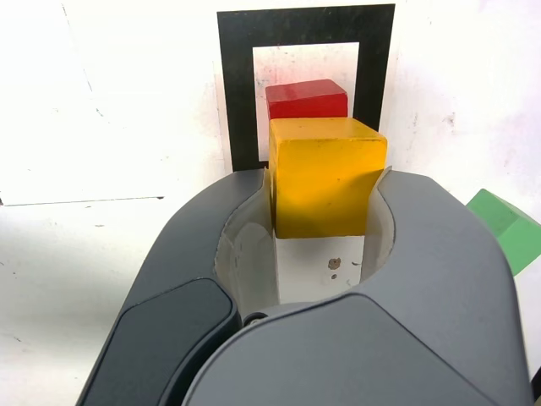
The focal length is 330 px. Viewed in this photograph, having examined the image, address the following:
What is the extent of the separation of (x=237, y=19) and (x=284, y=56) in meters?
0.032

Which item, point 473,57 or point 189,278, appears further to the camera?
point 473,57

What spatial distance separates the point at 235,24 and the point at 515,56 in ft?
0.552

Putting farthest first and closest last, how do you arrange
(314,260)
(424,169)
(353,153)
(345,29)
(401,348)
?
(314,260) > (424,169) > (345,29) > (353,153) > (401,348)

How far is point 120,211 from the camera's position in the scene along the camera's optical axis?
0.771ft

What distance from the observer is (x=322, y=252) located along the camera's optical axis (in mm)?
265

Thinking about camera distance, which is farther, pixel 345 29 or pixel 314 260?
pixel 314 260

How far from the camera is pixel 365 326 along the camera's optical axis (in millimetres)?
58

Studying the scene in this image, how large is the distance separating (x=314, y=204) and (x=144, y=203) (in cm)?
15.5

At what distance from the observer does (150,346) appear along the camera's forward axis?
0.063m

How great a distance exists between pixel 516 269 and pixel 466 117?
0.115 meters

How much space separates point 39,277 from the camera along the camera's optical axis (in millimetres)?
261

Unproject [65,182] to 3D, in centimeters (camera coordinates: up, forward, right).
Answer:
(1.4, 22.1, -13.7)

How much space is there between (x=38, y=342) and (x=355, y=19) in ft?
1.202

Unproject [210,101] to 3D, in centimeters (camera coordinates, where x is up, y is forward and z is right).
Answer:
(6.2, 20.0, -3.5)

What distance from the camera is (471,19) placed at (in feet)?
0.609

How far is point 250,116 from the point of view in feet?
0.677

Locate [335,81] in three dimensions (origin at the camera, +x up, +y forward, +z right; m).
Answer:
(0.073, 0.198, 0.041)

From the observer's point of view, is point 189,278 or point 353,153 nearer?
point 189,278

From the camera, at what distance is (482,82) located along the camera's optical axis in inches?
8.03

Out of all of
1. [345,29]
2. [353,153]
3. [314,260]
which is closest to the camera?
[353,153]

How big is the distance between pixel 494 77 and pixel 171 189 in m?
0.220

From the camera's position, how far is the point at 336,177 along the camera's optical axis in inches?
4.50
